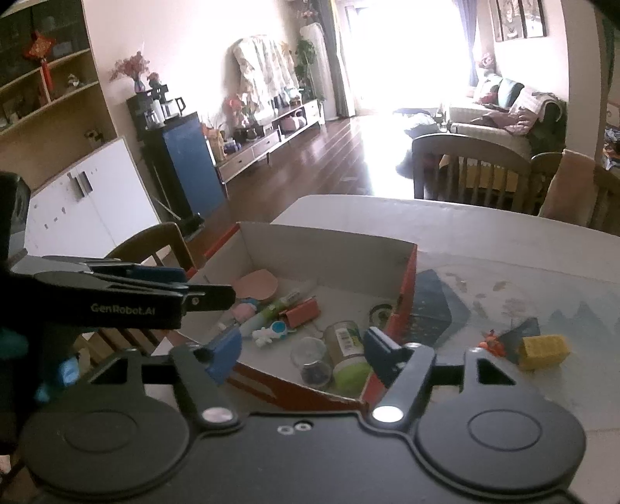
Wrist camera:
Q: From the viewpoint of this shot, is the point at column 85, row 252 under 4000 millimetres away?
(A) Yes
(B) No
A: A
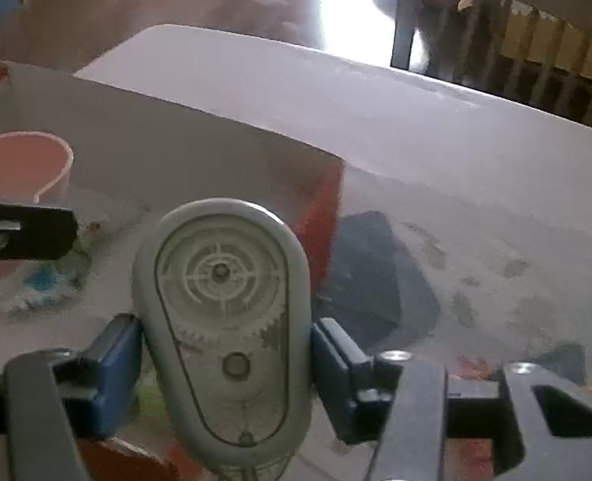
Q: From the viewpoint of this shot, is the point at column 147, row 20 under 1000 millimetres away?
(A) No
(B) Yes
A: A
